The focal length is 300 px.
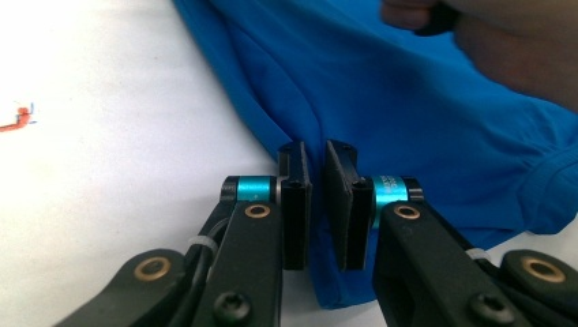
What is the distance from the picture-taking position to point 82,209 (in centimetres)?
9.0

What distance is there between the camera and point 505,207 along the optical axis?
12.5 cm

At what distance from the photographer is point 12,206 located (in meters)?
0.086

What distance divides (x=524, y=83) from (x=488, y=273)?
3.55 inches

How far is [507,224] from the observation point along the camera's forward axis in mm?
121

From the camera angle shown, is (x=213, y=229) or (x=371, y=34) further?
(x=371, y=34)

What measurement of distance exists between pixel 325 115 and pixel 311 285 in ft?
0.222

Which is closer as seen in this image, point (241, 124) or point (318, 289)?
point (318, 289)

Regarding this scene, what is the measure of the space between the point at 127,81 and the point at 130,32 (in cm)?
3.3

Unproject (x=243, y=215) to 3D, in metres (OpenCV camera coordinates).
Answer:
(-0.011, 0.012, 0.069)

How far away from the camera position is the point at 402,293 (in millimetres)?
66

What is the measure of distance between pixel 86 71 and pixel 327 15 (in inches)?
4.75

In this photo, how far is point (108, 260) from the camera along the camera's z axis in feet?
0.278

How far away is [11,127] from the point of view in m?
0.098

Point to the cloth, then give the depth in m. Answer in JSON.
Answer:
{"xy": [409, 102], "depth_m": 0.147}

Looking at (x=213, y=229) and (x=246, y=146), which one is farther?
(x=246, y=146)

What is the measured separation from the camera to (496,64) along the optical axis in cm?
11.7

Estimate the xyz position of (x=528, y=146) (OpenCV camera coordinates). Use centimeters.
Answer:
(12.2, -0.9, 14.9)
